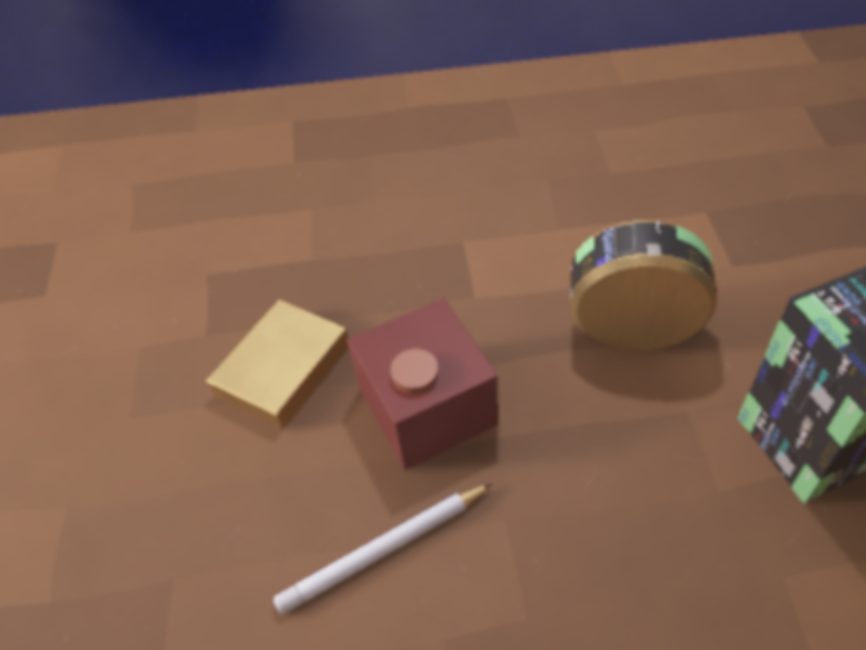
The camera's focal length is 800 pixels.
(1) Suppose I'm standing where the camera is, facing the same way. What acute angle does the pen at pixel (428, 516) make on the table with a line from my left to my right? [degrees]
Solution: 29°
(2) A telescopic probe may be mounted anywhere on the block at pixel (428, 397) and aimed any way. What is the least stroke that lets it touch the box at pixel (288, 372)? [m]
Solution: 0.02 m
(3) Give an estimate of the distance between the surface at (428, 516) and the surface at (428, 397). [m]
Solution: 0.06 m
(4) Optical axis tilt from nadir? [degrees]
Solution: 39°
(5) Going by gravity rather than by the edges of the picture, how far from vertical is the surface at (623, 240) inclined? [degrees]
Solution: 69°
